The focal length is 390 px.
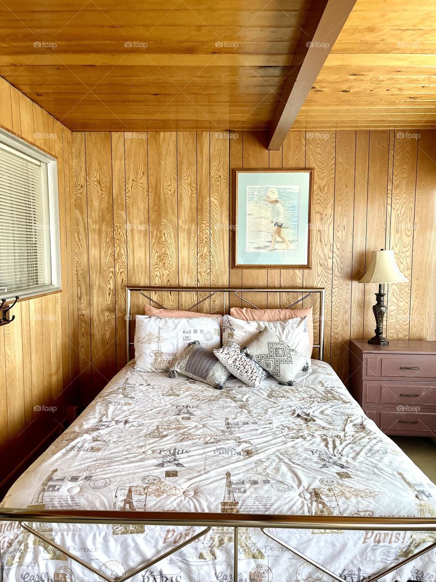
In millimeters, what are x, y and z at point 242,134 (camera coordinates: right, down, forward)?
(206, -1325, 3322)

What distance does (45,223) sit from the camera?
3002 millimetres

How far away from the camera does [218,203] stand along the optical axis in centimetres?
337

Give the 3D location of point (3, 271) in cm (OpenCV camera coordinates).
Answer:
(-133, -12, 243)

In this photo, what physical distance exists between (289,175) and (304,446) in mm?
2275

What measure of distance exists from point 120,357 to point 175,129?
202 cm

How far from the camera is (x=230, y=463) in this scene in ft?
5.37

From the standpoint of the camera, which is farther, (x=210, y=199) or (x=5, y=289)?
(x=210, y=199)

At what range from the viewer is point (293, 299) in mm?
3402

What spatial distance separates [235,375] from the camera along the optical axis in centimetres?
265

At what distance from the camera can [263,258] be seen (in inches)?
133

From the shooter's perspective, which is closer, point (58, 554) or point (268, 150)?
point (58, 554)

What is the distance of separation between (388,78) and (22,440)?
129 inches

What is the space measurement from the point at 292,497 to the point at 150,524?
532mm

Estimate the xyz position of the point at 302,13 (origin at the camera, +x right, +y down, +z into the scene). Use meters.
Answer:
(0.37, -1.21, 1.72)

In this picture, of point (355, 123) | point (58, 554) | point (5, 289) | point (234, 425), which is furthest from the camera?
point (355, 123)

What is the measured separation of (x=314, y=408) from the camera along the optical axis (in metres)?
2.23

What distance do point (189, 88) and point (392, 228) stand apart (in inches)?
79.0

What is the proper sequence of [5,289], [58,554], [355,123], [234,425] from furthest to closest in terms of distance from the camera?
[355,123] → [5,289] → [234,425] → [58,554]

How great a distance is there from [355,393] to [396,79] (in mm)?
2267

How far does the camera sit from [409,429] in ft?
9.78

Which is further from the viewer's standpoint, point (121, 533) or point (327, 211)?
point (327, 211)

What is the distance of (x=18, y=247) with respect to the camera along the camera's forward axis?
8.64ft
